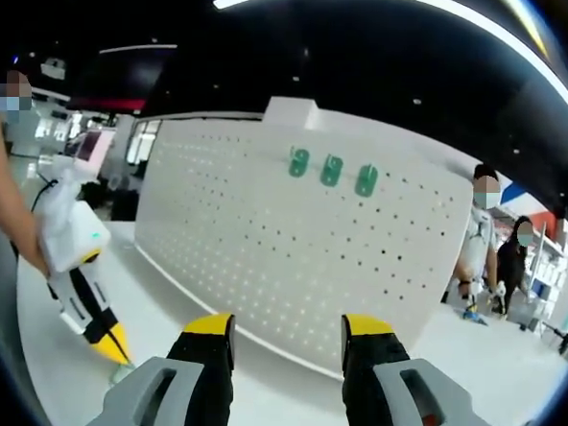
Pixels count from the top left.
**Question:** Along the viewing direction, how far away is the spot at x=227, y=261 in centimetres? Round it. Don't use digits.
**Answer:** Thirty-four centimetres.

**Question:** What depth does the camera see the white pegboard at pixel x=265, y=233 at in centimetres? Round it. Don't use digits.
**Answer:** Thirty-two centimetres.

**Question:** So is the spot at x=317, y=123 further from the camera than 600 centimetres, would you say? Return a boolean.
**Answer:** False

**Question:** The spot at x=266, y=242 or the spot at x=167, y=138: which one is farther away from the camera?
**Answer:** The spot at x=167, y=138.

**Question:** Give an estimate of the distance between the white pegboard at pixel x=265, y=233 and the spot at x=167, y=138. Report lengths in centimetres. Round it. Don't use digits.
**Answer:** Thirty-eight centimetres.

